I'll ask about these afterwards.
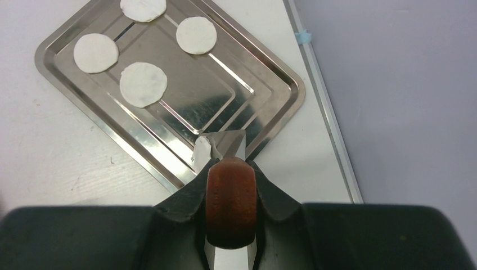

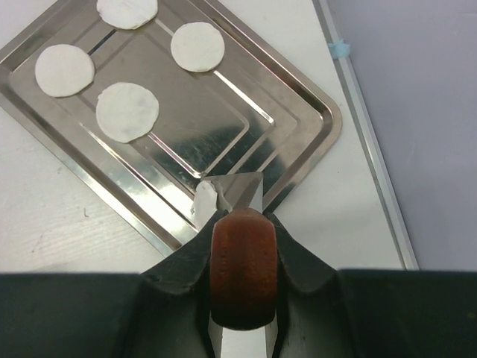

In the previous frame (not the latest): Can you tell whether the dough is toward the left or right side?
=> left
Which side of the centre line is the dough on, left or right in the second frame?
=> left
